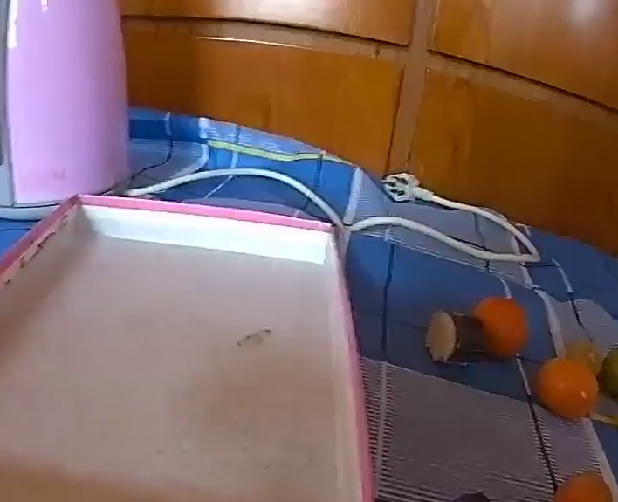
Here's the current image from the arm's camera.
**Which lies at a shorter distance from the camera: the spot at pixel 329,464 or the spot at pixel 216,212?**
The spot at pixel 329,464.

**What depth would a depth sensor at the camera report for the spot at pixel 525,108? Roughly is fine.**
546 millimeters.

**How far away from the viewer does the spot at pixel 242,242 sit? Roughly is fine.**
375 millimeters.

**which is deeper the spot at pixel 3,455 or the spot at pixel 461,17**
The spot at pixel 461,17.

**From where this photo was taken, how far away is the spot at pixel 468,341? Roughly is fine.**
301 millimeters.

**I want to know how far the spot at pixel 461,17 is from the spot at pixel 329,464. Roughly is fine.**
482 millimeters.

